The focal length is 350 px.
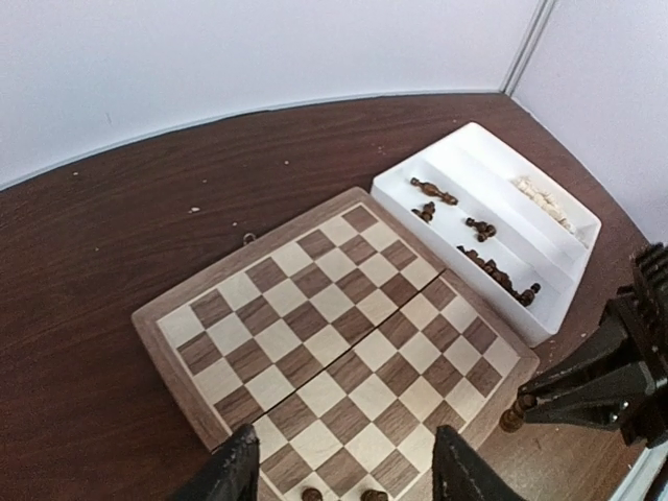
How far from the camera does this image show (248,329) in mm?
292

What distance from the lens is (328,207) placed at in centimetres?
38.7

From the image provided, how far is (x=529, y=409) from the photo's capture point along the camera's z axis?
0.179 metres

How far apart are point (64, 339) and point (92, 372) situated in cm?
5.2

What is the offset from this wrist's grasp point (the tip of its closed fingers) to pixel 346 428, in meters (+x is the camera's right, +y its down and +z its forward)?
(0.001, 0.080, 0.164)

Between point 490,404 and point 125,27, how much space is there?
607mm

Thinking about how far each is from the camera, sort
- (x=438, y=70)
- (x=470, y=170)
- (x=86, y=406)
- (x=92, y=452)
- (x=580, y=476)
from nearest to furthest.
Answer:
(x=92, y=452)
(x=86, y=406)
(x=580, y=476)
(x=470, y=170)
(x=438, y=70)

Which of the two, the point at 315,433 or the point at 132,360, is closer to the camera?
the point at 315,433

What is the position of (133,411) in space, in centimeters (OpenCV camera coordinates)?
(-18.4, 13.2, 25.2)

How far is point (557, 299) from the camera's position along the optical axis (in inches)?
14.96

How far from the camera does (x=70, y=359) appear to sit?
26.2 cm

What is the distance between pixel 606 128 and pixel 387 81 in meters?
0.499

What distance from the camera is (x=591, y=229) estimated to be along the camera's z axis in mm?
449

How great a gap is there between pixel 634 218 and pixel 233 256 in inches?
29.43

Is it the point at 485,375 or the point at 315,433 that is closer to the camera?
the point at 315,433

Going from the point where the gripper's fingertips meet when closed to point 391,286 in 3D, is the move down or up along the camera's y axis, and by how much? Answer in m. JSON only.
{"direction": "up", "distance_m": 0.028}

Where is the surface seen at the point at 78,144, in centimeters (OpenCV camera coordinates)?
(-40.7, -17.9, 41.6)

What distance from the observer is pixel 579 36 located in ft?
1.810

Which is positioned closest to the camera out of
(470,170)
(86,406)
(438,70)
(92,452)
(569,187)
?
(92,452)

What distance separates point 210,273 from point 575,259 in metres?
0.469

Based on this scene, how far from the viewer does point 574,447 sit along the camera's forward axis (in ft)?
0.943

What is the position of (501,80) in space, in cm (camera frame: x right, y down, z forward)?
(40.3, -45.8, 75.4)

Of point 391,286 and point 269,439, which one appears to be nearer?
point 269,439

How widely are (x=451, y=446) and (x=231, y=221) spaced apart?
0.356 meters

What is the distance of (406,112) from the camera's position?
0.584m

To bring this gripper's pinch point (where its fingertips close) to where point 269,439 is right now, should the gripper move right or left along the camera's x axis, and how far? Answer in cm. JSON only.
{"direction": "left", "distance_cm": 5.7}

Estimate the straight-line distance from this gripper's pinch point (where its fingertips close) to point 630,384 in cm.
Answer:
16.6
